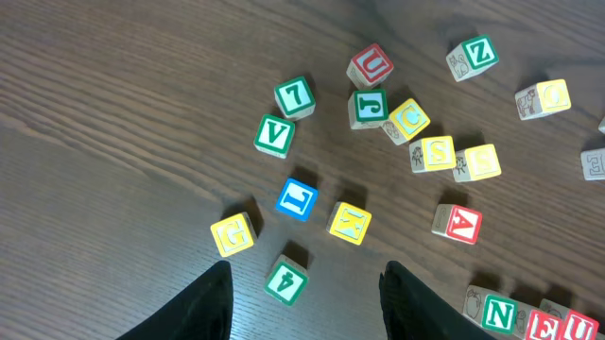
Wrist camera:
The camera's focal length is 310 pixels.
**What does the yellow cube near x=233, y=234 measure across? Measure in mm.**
about 33 millimeters

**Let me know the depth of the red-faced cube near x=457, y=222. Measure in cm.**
about 27.7 centimeters

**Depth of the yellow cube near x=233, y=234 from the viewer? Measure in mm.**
about 266 millimeters

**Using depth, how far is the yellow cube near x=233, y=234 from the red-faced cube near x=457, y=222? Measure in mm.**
about 200 millimeters

